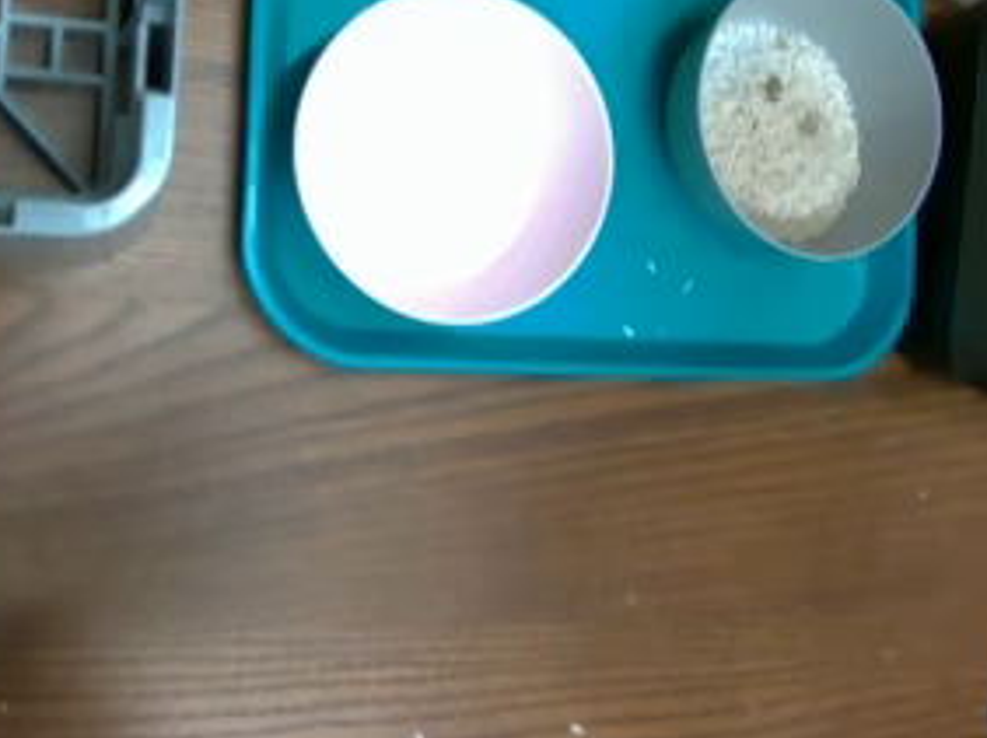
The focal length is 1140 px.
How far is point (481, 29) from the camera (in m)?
0.417
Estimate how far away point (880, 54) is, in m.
0.489
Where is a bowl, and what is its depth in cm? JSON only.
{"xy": [449, 138], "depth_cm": 43.2}
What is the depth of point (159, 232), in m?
0.416
